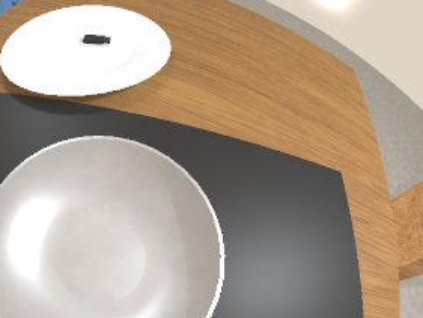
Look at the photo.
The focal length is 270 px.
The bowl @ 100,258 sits 19 centimeters from the camera.
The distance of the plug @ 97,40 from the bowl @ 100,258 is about 30 centimeters.
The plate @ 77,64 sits 31 centimeters from the camera.
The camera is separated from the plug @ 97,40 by 34 centimeters.
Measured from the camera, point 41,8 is 38 centimeters away.
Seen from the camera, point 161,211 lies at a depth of 23 centimeters.
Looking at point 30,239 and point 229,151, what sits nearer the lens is point 30,239.
